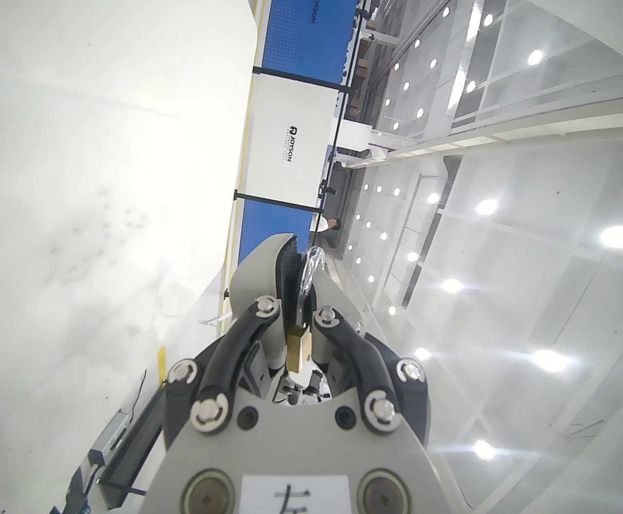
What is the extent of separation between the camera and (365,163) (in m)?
11.59

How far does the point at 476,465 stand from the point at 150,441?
7.53 m

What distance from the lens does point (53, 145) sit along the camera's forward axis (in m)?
0.14

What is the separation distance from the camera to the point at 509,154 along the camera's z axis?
5926 millimetres

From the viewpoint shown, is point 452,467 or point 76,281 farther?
point 452,467

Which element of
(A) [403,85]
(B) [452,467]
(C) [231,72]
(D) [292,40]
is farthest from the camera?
(A) [403,85]

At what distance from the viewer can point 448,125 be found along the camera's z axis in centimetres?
767.8

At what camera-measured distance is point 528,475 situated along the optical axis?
4141 millimetres

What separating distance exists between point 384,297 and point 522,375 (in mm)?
4992

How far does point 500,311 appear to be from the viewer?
218.28 inches

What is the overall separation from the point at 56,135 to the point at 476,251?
8.12 m

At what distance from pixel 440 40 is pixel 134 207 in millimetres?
12360

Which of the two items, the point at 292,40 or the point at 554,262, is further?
the point at 554,262

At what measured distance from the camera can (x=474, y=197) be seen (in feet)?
22.34

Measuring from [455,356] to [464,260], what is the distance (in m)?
2.77

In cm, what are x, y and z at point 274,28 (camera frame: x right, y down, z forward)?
(-33.2, -264.7, 253.9)

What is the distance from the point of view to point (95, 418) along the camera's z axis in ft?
0.80

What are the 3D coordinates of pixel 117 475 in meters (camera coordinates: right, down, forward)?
(-1.119, 1.310, 1.252)

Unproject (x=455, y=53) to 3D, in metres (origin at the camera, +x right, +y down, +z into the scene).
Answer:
(5.119, -6.844, 7.203)

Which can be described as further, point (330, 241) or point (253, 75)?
point (330, 241)

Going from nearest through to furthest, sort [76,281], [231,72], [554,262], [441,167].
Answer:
[76,281] < [231,72] < [554,262] < [441,167]

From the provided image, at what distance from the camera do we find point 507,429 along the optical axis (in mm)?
4827

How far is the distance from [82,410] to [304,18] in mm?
3675
